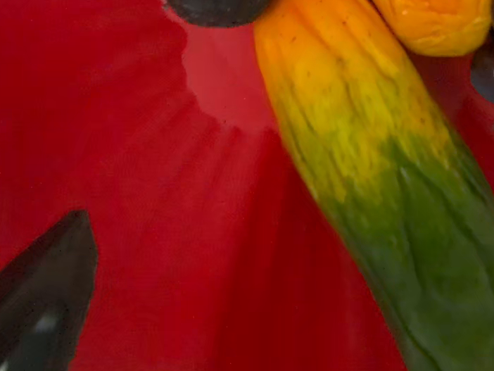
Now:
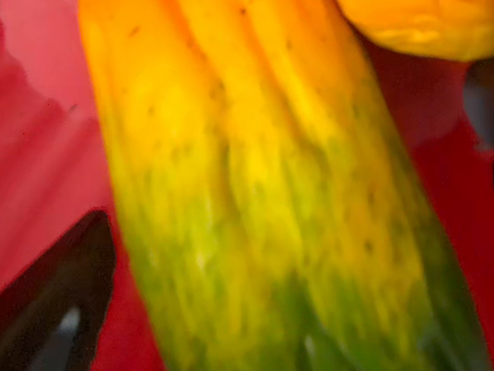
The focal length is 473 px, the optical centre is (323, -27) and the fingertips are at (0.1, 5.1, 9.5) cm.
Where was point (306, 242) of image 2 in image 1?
[394, 118]
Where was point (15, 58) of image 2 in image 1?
[191, 92]
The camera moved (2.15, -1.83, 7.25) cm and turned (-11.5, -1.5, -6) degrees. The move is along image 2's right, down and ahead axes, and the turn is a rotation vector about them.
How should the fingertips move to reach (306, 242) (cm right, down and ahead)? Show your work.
Match in image 1: (394, 118)
Lens distortion: small
Without the rotation = (394, 118) rotated by (11.5, 1.5, 6) degrees = (393, 26)
Shift in y = 26 - 242 = -216 px
Pixels from centre = 26 - (-27) = 53 px
Depth = (focal length * move down - pixels from centre * move ahead) / shift = (473 * (-1.83) - 53 * 7.25) / (-216) = (-865.59 - 384.25) / (-216) = -1249.84 / (-216) = 5.8 cm
Right of the camera ~ -0.2 cm
Down from the camera ~ 3.1 cm
From the fingertips = (right, down, depth) - fingertips = (-0.2, 3.1, 5.8) - (0.1, 5.1, 9.5) = (-0.3, -2.0, -3.7) cm
Is that point where the fingertips would close? no
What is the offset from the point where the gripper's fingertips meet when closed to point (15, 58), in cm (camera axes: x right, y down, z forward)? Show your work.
Match in image 1: (191, 92)
Lens distortion: small
Without the rotation = (191, 92) rotated by (11.5, 1.5, 6) degrees = (201, -19)
Shift in x = 201 - 15 = 186 px
Pixels from centre = 201 - 323 = -122 px
Depth = (focal length * move right - pixels from centre * move ahead) / shift = (473 * 2.15 - (-122) * 7.25) / 186 = (1016.95 - (-884.5)) / 186 = 1901.45 / 186 = 10.2 cm
Right of the camera = (x - centre x) * depth / focal length = (15 - 323) * 10.2 / 473 = -6.6 cm
Down from the camera = (y - centre y) * depth / focal length = (58 - (-27)) * 10.2 / 473 = 1.8 cm
From the fingertips = (right, down, depth) - fingertips = (-6.6, 1.8, 10.2) - (0.1, 5.1, 9.5) = (-6.7, -3.3, 0.7) cm
Is that point where the fingertips would close? no
